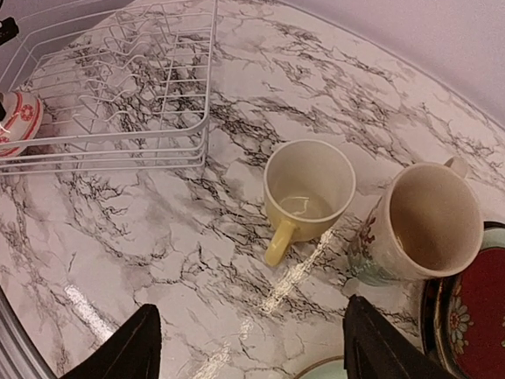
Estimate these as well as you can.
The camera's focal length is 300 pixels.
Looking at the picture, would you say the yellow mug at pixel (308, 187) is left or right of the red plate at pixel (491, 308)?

Left

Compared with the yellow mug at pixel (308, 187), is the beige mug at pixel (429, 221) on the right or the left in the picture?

Right

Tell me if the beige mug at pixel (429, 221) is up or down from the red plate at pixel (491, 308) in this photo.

Up

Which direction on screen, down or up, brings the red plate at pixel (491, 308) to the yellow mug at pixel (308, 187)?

Up

